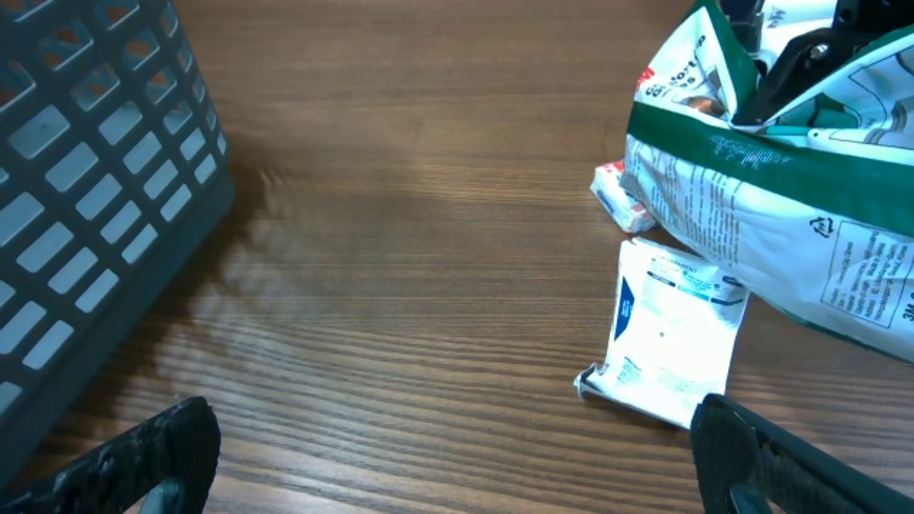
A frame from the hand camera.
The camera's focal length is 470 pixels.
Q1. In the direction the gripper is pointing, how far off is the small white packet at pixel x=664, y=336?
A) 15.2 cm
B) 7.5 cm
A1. A)

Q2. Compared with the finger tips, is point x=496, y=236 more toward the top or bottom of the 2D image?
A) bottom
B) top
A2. B)

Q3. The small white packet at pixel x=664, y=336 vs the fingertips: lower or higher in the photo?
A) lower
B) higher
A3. B)

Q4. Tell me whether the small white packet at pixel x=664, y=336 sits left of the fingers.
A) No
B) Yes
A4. A)

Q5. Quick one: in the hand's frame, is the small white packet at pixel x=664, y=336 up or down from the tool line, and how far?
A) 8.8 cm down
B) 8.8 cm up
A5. A)

